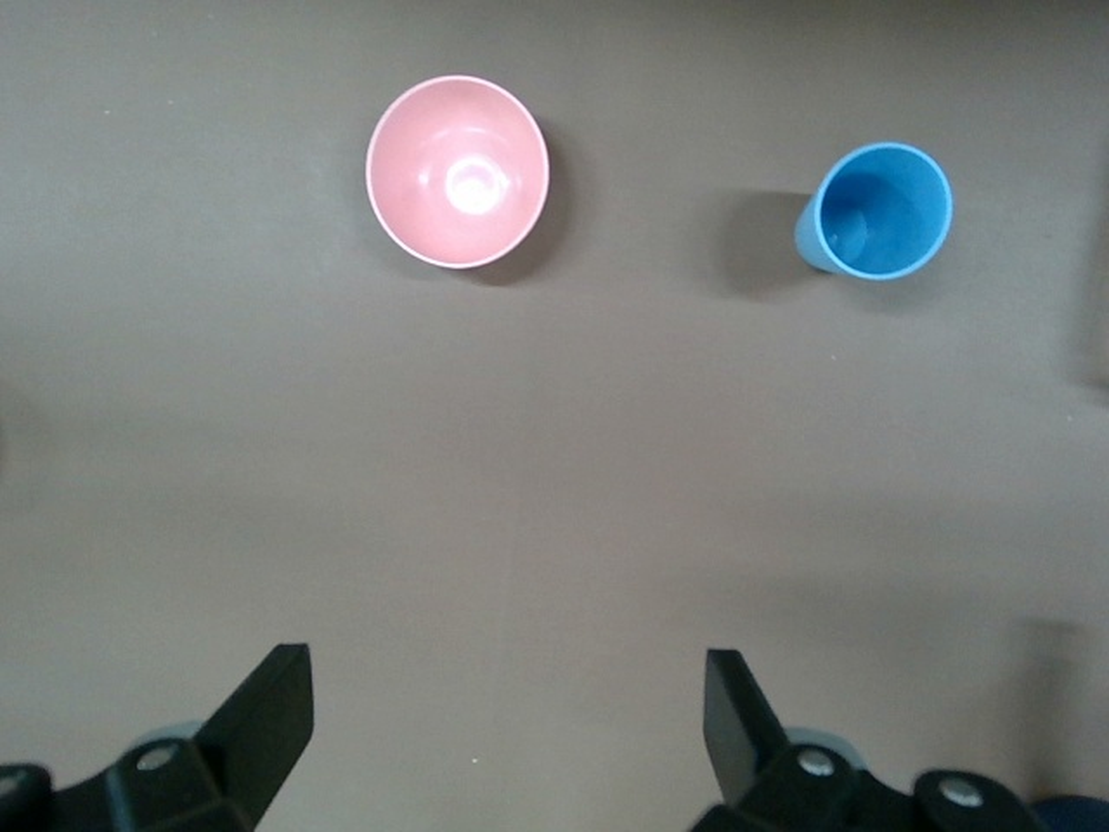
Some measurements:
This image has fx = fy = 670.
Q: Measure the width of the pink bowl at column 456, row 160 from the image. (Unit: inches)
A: 5.3 in
